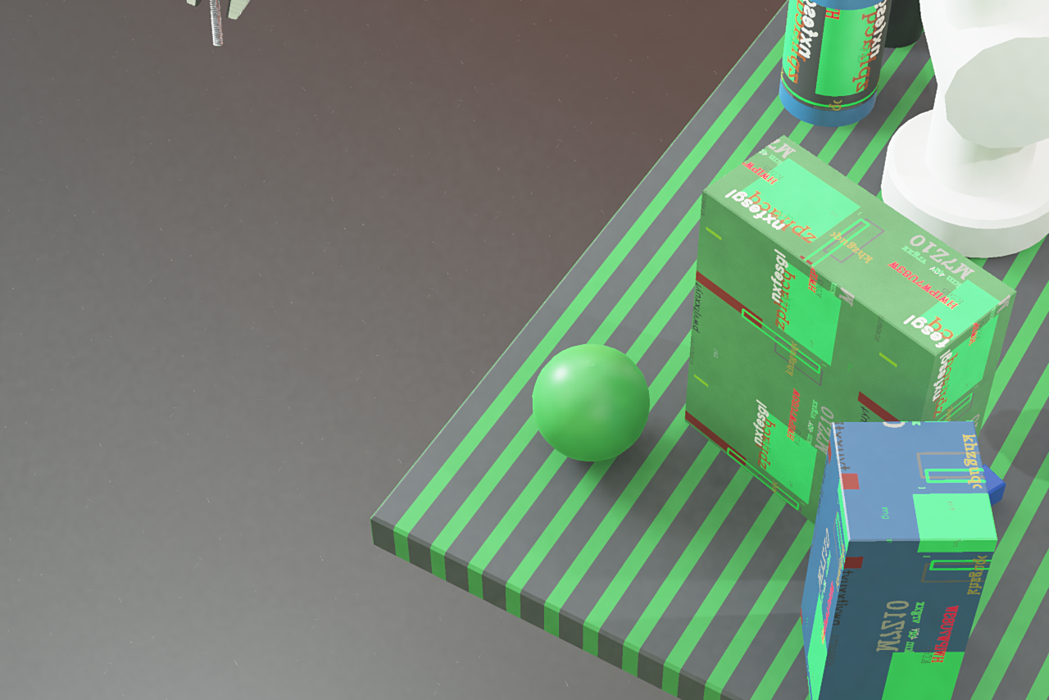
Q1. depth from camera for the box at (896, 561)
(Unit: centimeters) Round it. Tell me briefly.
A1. Roughly 93 cm from the viewpoint.

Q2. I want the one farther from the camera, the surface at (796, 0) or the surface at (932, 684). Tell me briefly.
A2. Looks like the surface at (796, 0).

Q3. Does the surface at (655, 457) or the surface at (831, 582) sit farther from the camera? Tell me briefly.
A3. Looks like the surface at (655, 457).

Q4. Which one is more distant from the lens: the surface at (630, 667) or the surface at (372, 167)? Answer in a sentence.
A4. The surface at (372, 167) is the more distant one.

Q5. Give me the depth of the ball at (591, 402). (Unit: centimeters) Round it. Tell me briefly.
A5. Looks like 112 cm.

